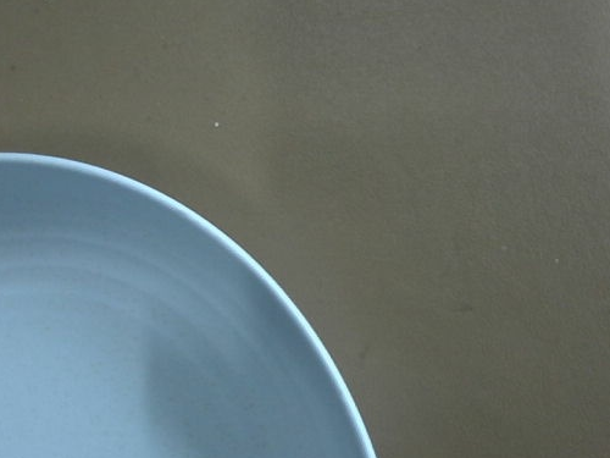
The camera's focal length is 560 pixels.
Query: What distance separates the spot at (342, 16) from the camera? Answer in a sentence.
Result: The spot at (342, 16) sits 17.6cm from the camera.
Query: What distance separates the spot at (34, 351) from the camera? Answer in a sentence.
Result: The spot at (34, 351) sits 17.8cm from the camera.
Query: What distance separates the spot at (563, 167) from the camera? Answer in a sentence.
Result: The spot at (563, 167) sits 16.3cm from the camera.
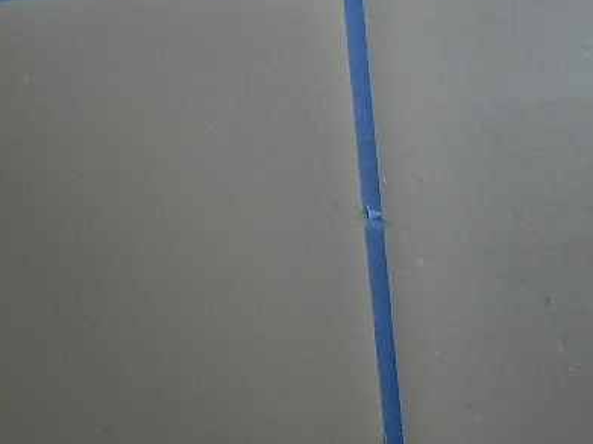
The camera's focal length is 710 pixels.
Query: What distance separates the spot at (348, 247) from the camera? Answer in a sentence.
Result: The spot at (348, 247) sits 36.9cm from the camera.
Query: What distance separates the spot at (341, 123) from the camera? Answer in a sentence.
Result: The spot at (341, 123) sits 37.2cm from the camera.
Query: What distance separates the spot at (281, 138) from the camera? Answer in a sentence.
Result: The spot at (281, 138) sits 37.1cm from the camera.
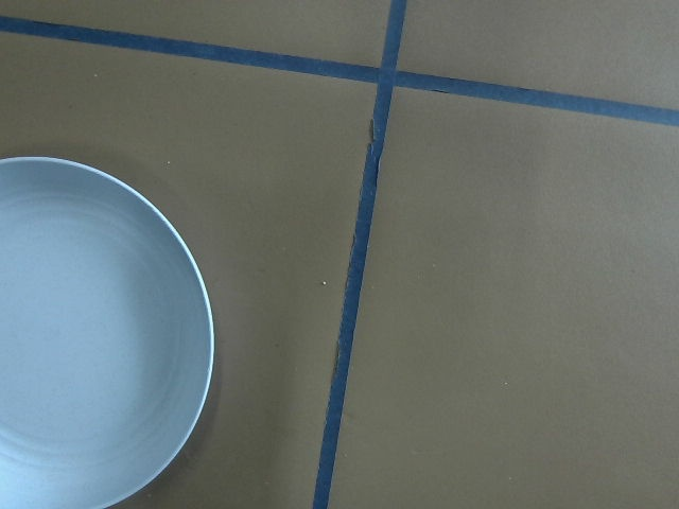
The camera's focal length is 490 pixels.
Query: What distance separates the spot at (323, 378) from the camera? Answer in a sentence.
Result: The spot at (323, 378) sits 33.0cm from the camera.
Query: What distance separates the spot at (649, 179) from the camera? Answer in a sentence.
Result: The spot at (649, 179) sits 32.0cm from the camera.
Query: What distance separates the spot at (36, 309) from the camera? Answer in a sentence.
Result: The spot at (36, 309) sits 32.4cm from the camera.
